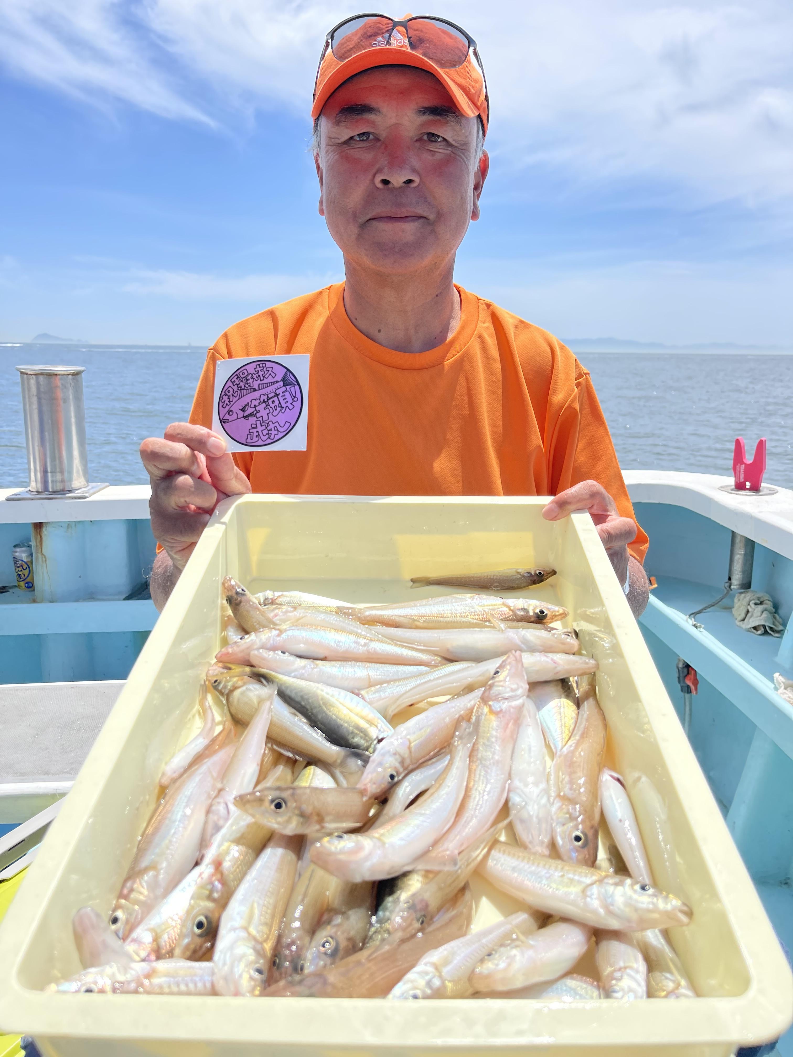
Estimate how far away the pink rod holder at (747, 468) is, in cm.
128.7
